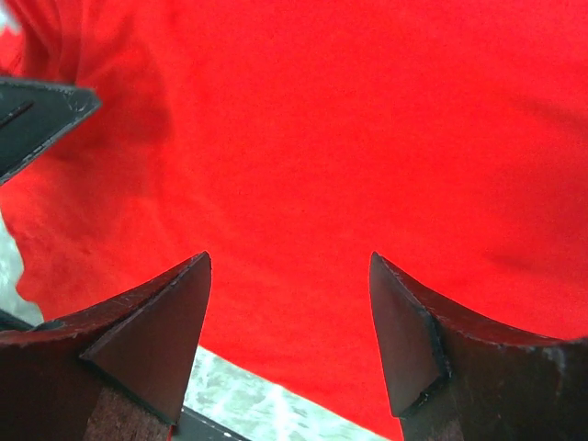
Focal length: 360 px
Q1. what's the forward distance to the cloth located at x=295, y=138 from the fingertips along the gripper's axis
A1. 117 millimeters

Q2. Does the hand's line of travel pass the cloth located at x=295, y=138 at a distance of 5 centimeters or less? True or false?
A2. True

